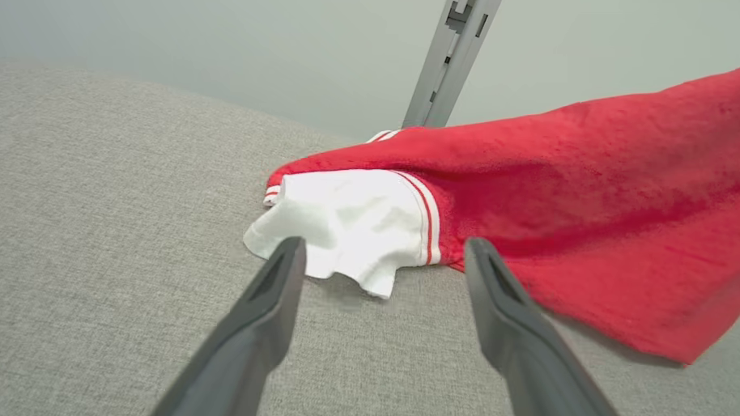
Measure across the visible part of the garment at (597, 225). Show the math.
True size ≈ 16.4 cm
Opposite edges: (565, 107), (630, 345)
Size in the image = √((630 - 565)² + (345 - 107)²) = 247 px
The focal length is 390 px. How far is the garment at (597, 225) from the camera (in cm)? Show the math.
Distance = focal length · true size / size in the image = 390 · 16.4 / 247 = 25.9 cm
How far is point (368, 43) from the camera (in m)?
0.634
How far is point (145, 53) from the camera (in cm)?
62.7
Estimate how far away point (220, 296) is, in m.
0.206
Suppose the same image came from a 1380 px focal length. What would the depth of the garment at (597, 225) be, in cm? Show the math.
Distance = focal length · true size / size in the image = 1380 · 16.4 / 247 = 91.6 cm
